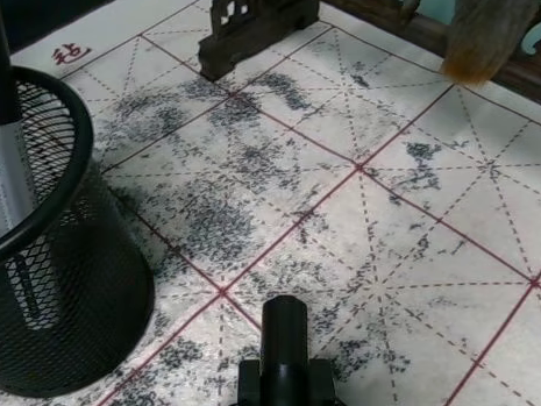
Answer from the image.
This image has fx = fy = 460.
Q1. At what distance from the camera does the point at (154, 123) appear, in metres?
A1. about 0.271 metres

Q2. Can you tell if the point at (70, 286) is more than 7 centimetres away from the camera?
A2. yes

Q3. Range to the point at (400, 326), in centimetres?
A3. about 19.1 centimetres

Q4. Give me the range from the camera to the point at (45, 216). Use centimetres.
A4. about 11.5 centimetres

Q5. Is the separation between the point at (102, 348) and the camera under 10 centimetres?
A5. no

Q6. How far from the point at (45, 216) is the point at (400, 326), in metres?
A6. about 0.144 metres

